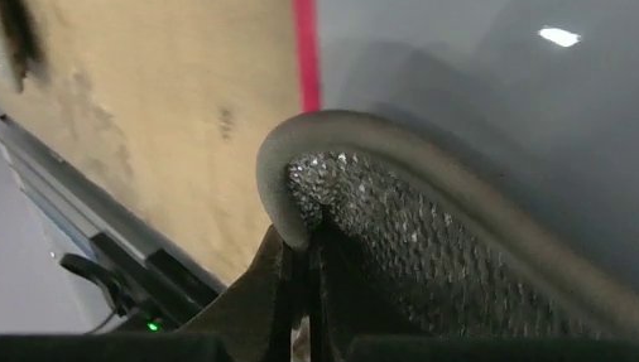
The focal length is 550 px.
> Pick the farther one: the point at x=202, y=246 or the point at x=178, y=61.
The point at x=202, y=246.
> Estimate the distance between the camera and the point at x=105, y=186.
12.5in.
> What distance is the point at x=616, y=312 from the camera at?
3.6in.
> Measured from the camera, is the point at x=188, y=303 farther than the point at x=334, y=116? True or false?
True.
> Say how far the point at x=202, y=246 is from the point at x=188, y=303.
1.9in.
